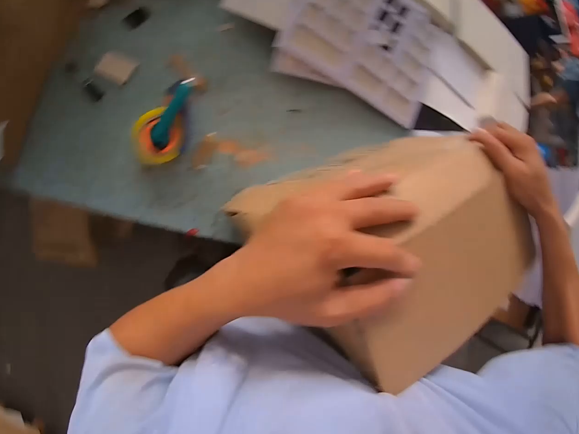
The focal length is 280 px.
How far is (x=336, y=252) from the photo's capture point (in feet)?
0.586

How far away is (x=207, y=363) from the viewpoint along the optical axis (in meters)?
0.234

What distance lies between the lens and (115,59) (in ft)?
1.508

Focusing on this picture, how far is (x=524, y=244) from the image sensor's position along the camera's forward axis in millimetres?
284

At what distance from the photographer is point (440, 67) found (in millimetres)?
722

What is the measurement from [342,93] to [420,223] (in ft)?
1.696

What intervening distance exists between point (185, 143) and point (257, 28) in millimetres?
323

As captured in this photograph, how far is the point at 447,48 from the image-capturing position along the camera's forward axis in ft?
2.347

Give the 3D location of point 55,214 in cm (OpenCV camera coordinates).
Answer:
(-74.0, -2.0, 66.7)

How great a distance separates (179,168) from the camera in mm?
571

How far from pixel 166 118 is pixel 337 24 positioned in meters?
0.443

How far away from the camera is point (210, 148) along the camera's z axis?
592 mm

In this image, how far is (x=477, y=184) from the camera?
25.9 cm

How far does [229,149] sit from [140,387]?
1.678 feet

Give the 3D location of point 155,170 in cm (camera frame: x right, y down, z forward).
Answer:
(-28.5, -10.3, 54.9)

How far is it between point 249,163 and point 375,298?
494mm

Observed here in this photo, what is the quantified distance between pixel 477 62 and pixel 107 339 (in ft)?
4.170

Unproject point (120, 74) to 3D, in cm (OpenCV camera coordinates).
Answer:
(-35.6, -31.2, 47.0)
